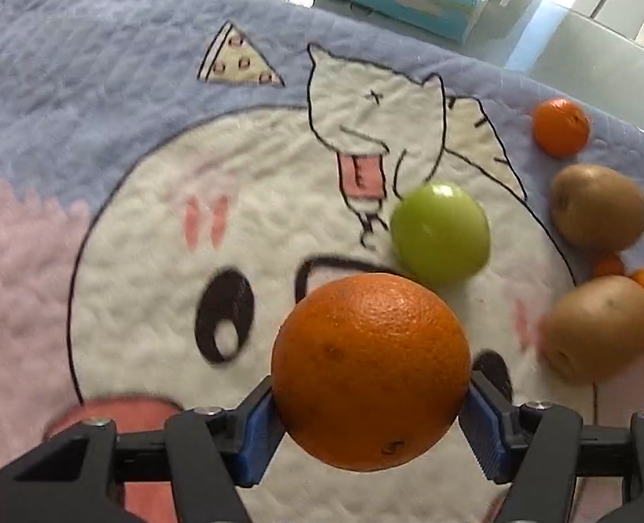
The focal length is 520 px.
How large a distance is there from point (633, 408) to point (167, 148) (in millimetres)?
308

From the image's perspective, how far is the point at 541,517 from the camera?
0.061 metres

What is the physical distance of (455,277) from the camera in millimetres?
251

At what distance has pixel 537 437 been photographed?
87 mm

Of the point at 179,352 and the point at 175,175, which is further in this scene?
the point at 175,175

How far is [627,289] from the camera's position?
0.778 feet

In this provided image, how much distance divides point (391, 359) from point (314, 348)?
0.059ft

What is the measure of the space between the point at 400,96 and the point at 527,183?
0.327 feet

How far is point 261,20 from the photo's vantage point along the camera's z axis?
1.072ft

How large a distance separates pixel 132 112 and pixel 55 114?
0.164ft

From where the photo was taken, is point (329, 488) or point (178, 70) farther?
point (178, 70)

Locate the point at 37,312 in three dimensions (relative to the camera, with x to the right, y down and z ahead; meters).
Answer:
(-0.139, 0.024, 0.222)

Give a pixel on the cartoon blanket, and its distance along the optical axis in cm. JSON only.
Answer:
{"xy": [26, 208], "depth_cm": 24.4}

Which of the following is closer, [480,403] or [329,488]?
[480,403]

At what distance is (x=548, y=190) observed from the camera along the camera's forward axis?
0.311 metres

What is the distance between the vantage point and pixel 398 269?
0.874ft

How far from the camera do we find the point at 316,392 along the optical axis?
11.7cm

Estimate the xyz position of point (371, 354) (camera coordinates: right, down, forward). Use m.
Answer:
(0.011, 0.021, 0.115)
